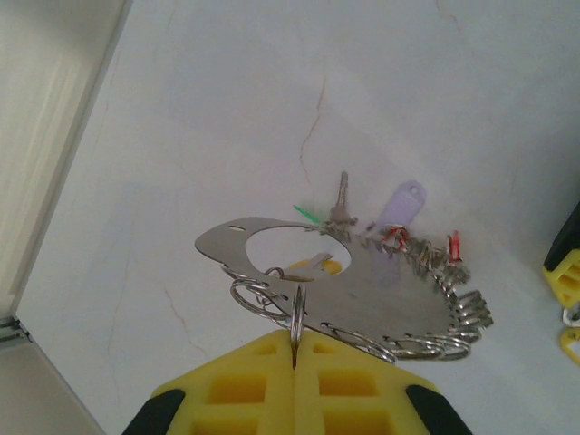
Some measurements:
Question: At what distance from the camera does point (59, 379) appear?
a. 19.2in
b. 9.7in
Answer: a

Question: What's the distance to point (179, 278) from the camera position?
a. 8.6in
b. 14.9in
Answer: b

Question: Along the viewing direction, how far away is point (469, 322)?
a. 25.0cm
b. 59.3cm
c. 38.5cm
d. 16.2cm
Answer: a

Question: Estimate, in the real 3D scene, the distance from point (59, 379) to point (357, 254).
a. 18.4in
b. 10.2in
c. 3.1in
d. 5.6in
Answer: a

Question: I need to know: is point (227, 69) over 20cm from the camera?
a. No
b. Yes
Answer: b

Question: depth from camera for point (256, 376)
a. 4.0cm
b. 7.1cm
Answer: b

